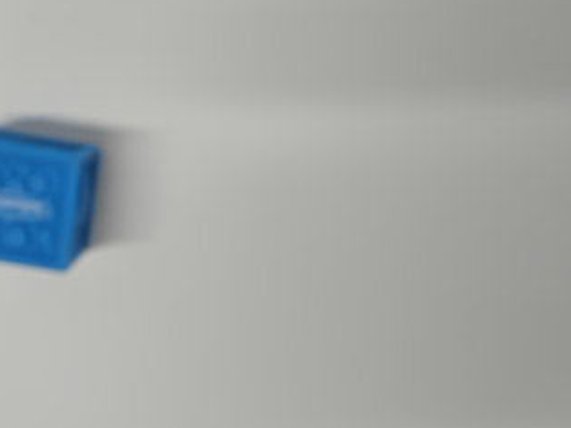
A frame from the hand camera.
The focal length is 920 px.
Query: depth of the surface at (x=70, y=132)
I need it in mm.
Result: 452
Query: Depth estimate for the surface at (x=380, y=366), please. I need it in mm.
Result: 471
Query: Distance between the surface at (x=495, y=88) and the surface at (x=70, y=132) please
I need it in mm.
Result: 207
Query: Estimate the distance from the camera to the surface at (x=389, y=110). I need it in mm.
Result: 453
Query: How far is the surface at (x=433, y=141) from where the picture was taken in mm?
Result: 455
